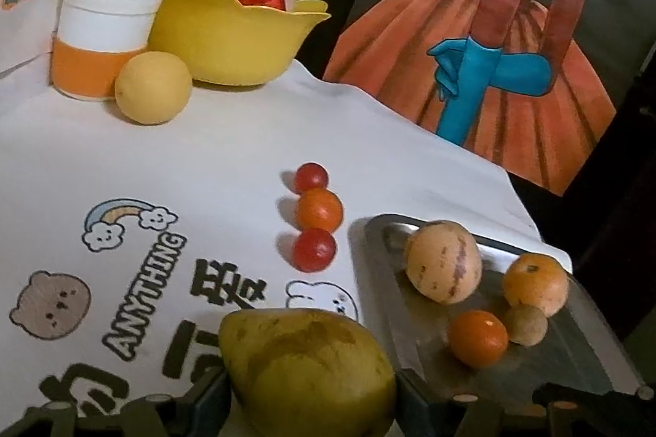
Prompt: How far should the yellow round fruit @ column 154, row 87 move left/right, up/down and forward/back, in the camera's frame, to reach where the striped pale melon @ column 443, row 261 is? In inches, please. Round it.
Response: Right: 7 in, down: 5 in and back: 2 in

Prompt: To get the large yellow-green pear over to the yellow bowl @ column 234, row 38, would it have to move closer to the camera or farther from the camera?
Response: Farther

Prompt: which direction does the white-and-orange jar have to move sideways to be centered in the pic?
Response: Right

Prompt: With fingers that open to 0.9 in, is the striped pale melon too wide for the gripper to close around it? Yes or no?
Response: Yes

